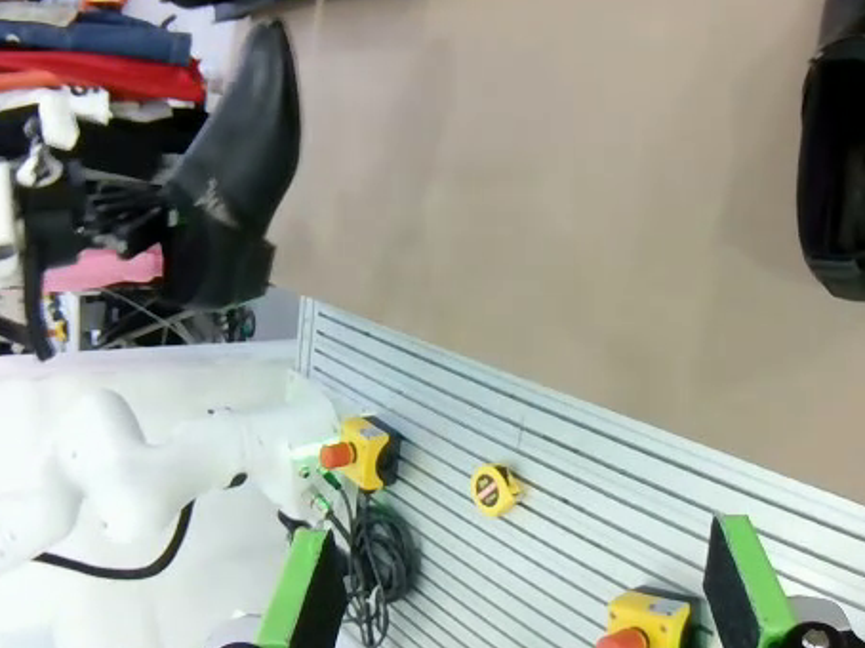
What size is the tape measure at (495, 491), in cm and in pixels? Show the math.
Real span ≈ 6.2 cm
Opposite edges: (479, 467), (508, 510)
Span in the image = √((508 − 479)² + (510 − 467)²) = 52 px
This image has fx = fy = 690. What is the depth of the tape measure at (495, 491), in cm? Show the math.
Depth = focal length × real span ÷ span in the image = 690 × 6.2 ÷ 52 = 82.3 cm
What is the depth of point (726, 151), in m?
0.44
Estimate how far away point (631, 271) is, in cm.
50.7
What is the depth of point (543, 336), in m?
0.57
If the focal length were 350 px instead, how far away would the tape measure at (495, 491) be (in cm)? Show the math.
Depth = focal length × real span ÷ span in the image = 350 × 6.2 ÷ 52 = 41.7 cm
